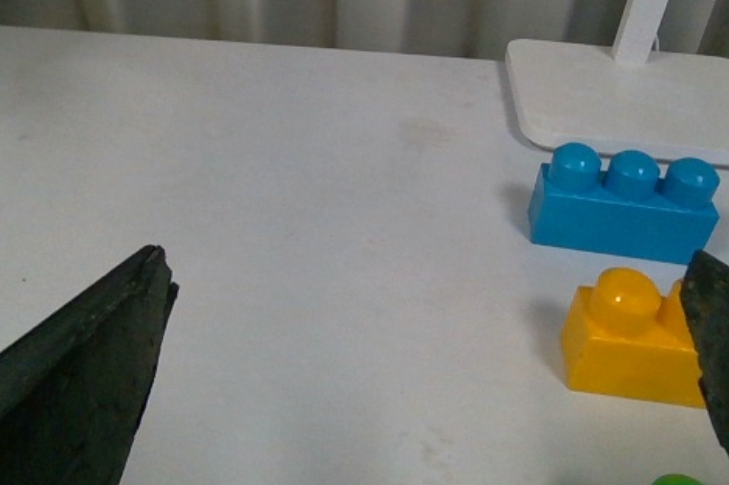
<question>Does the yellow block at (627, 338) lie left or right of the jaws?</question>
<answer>Right, that's it.</answer>
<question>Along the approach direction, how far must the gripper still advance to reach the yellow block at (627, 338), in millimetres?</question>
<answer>109 millimetres along the approach axis.</answer>
